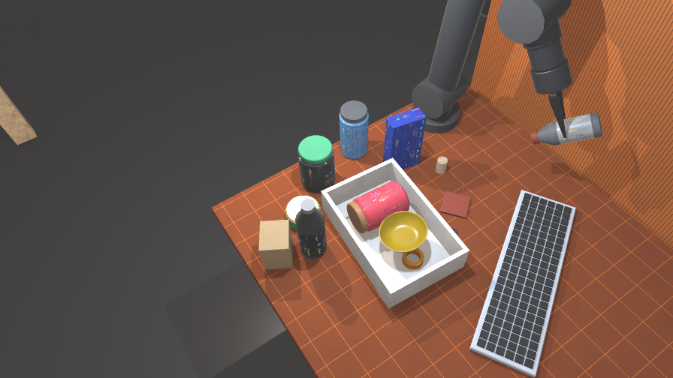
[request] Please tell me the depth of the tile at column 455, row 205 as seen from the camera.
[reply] 1.20 m
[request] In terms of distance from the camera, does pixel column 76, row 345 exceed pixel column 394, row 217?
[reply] Yes
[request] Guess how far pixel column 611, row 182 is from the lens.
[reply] 1.28 m
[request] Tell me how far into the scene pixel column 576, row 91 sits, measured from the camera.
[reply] 1.24 m
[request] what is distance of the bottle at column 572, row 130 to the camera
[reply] 1.08 m
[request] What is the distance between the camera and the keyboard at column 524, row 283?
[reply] 1.07 m
